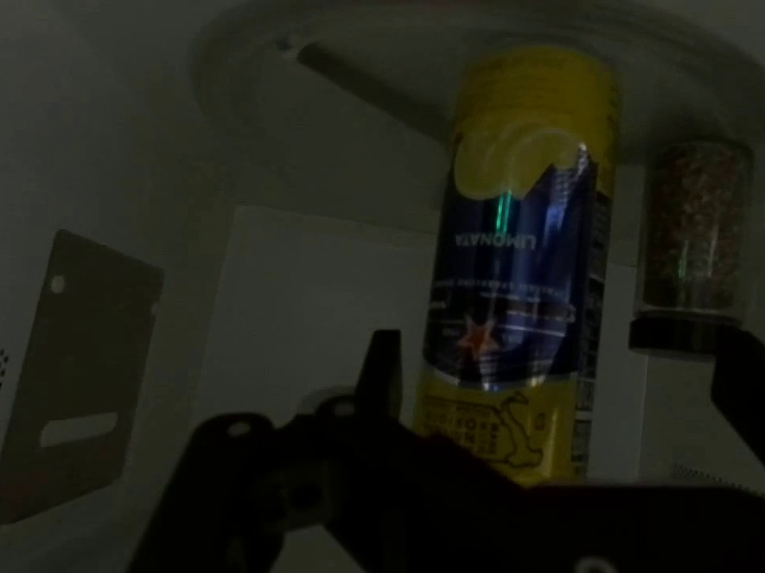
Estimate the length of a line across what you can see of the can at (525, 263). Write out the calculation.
Real span ~ 5.4 cm
Endpoints: (436, 252), (604, 273)
Span in pixels = sqrt((604 - 436)**2 + (273 - 252)**2) = 169 px
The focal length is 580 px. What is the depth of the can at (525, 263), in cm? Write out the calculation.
Distance from the camera = focal length * real span / span in pixels = 580 * 5.4 / 169 = 18.5 cm
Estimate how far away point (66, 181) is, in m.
0.234
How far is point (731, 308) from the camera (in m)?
0.230
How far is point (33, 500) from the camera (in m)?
0.250
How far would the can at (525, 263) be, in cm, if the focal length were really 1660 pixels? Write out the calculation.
Distance from the camera = focal length * real span / span in pixels = 1660 * 5.4 / 169 = 53.0 cm
